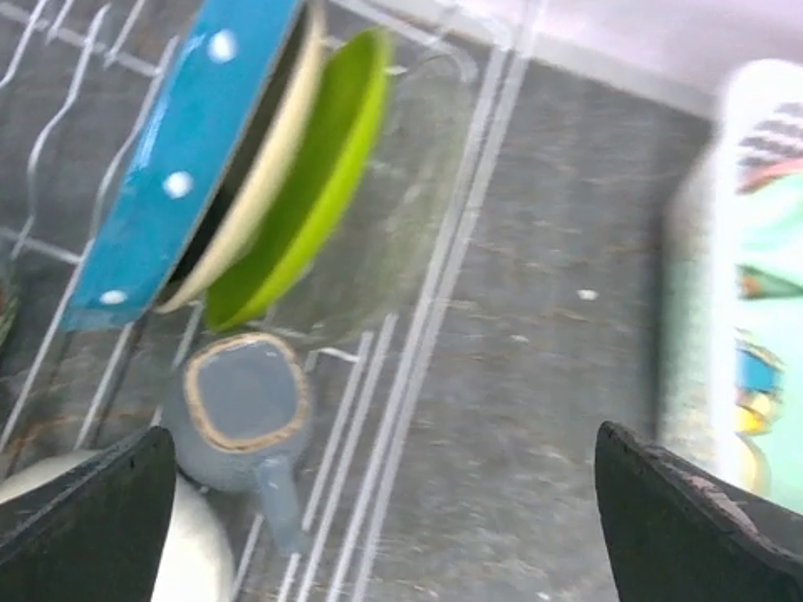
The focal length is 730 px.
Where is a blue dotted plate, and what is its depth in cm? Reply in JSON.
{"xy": [195, 124], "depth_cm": 21.2}
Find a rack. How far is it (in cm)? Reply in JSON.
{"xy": [17, 39], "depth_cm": 38.5}
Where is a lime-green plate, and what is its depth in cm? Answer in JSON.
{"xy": [329, 166], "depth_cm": 26.4}
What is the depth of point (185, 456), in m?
0.280
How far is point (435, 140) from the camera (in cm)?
43.8
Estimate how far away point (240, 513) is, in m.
0.364
